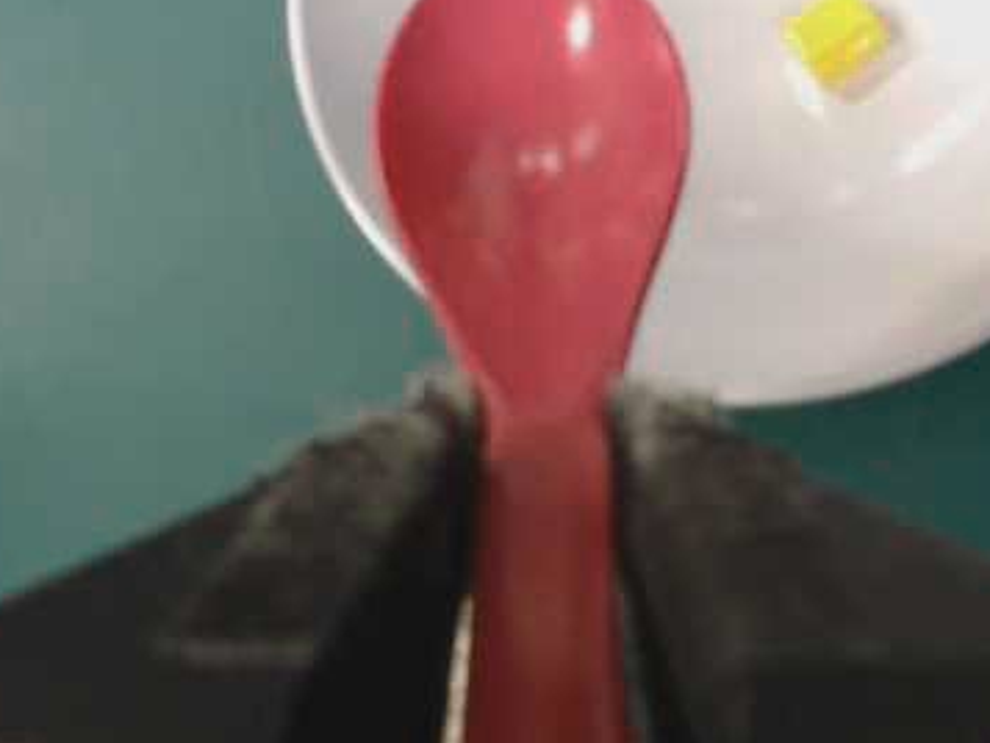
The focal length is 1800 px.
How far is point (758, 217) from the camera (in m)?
0.329
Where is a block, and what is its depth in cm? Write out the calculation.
Location: (836, 37)
Edge pixels: (811, 5), (867, 70)
Size in the image = √((867 - 811)² + (70 - 5)²) = 86 px
True size ≈ 1.6 cm
Depth = focal length × true size / size in the image = 1800 × 1.6 / 86 = 33.5 cm
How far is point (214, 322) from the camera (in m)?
0.359
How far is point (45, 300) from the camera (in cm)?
36.7
